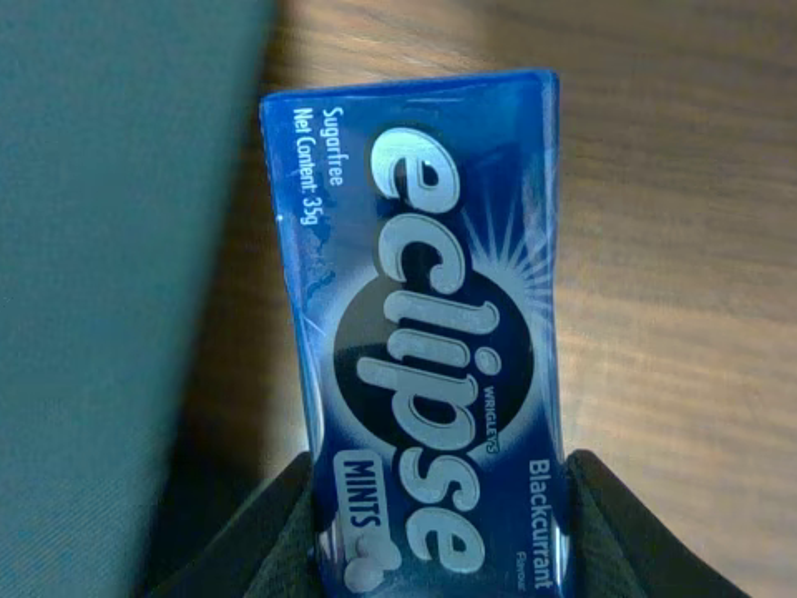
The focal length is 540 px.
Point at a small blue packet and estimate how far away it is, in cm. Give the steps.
Position in the image: (412, 163)
Edges: (298, 339), (554, 332)
Apparent size = sqrt((554 - 298)^2 + (339 - 332)^2) = 256 px
Physical size: about 3.5 cm
Depth = focal length * physical size / apparent size = 540 * 3.5 / 256 = 7.4 cm
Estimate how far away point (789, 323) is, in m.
0.160
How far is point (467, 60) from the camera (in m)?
0.154
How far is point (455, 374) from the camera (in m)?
0.072
